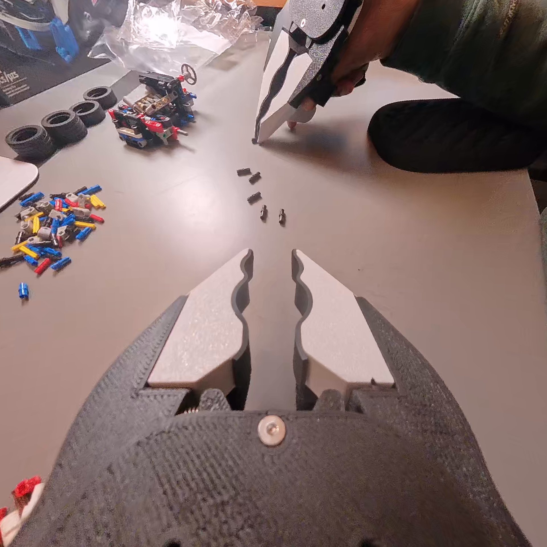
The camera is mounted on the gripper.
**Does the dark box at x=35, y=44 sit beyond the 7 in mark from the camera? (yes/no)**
yes

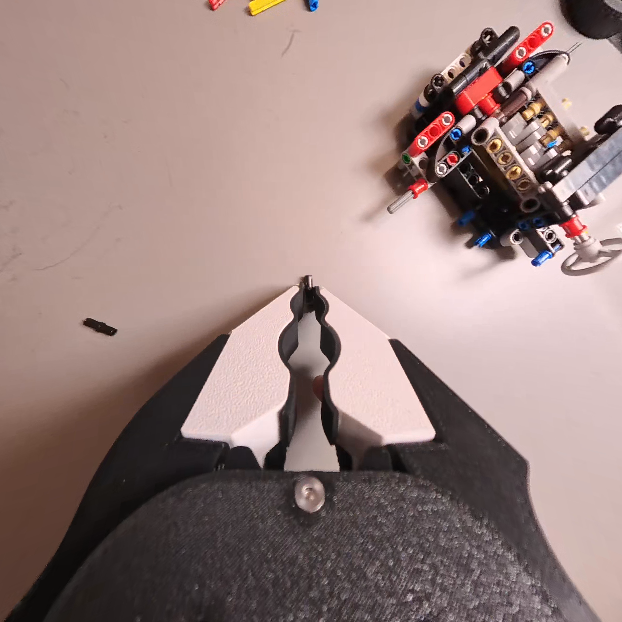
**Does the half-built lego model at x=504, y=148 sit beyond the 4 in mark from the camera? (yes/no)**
yes

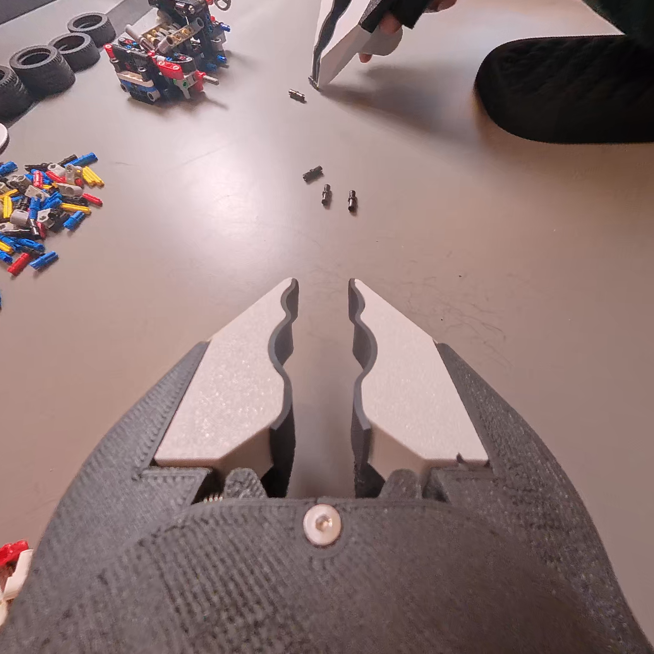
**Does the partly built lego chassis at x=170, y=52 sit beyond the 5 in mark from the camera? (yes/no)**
yes

